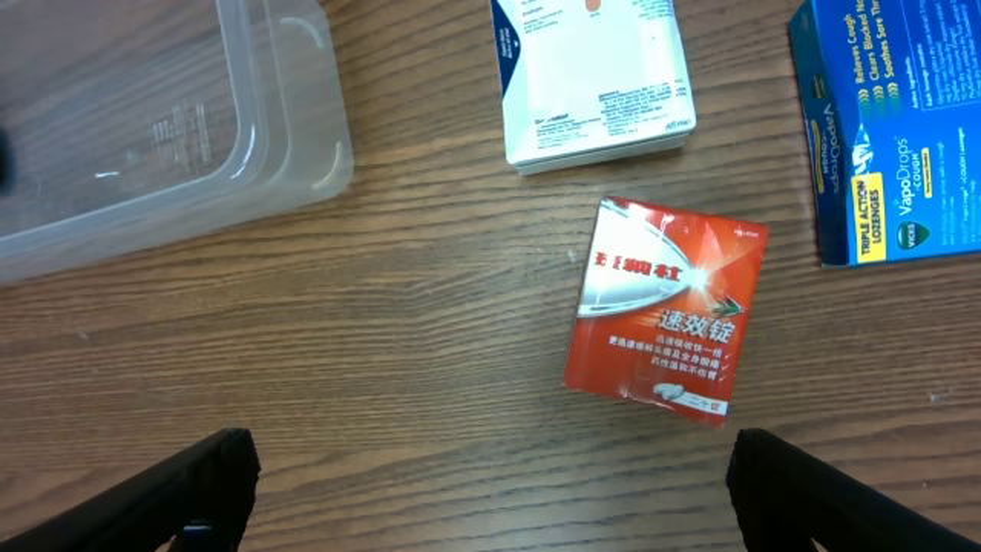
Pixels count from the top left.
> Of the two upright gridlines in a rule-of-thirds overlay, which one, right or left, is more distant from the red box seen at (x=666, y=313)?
left
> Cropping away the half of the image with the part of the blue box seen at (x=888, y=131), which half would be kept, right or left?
left
